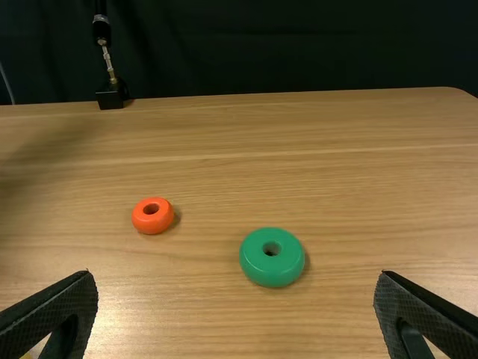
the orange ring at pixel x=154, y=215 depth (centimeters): 29.7
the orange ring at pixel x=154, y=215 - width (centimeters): 4.2
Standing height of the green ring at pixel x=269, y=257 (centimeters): 2.1
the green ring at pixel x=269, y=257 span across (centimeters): 5.6
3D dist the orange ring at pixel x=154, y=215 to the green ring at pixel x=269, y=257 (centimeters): 12.6
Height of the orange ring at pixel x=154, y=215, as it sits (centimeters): 2.1
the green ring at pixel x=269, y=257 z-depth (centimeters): 24.9
